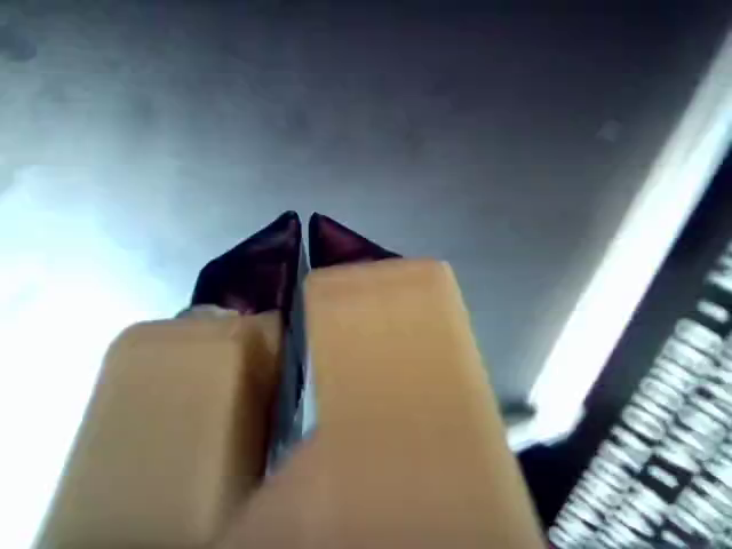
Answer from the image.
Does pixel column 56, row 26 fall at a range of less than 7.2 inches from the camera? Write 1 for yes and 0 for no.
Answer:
0
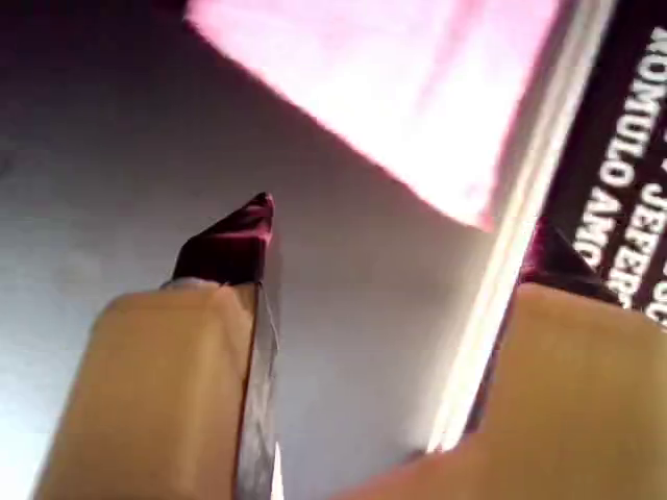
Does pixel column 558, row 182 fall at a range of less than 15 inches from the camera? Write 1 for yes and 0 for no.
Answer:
0
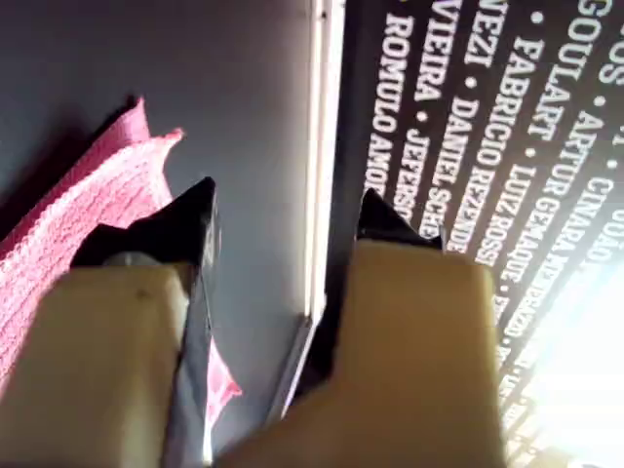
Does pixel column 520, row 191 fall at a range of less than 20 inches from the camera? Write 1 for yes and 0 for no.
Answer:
0
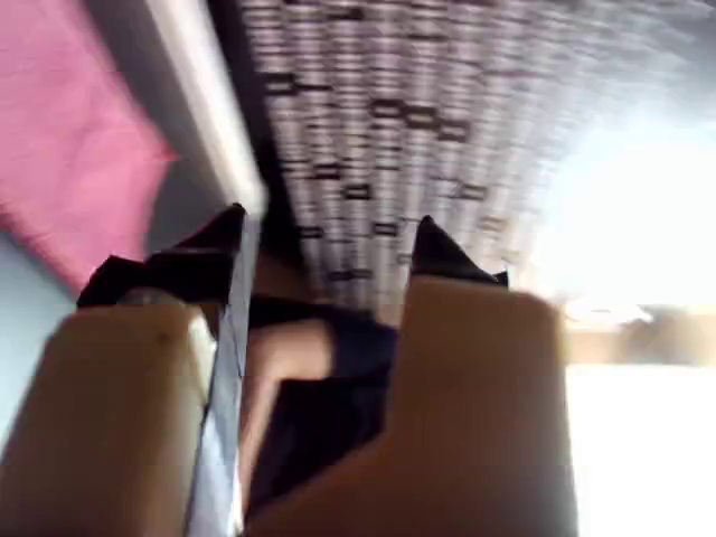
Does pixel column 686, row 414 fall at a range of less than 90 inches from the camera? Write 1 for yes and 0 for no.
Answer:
1
